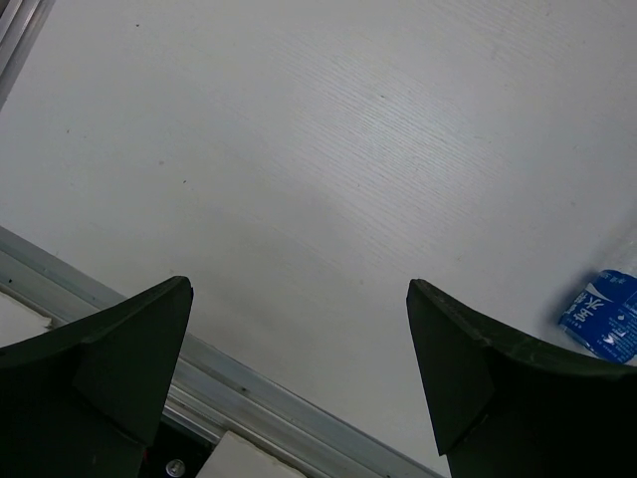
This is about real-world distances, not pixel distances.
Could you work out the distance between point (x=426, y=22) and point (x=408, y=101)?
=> 2.8 inches
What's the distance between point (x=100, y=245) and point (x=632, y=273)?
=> 20.5 inches
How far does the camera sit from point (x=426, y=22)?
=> 13.9 inches
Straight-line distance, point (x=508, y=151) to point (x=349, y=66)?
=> 6.7 inches
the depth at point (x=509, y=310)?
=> 15.1 inches
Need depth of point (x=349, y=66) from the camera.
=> 14.1 inches
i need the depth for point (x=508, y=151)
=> 14.4 inches
